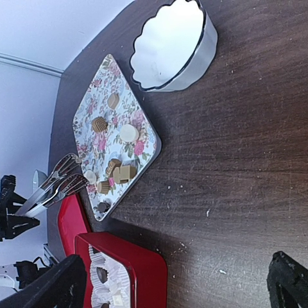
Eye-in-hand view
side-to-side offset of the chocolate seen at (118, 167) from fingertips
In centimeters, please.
8.7 centimeters to the left

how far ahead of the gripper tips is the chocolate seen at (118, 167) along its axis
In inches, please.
9.1 inches

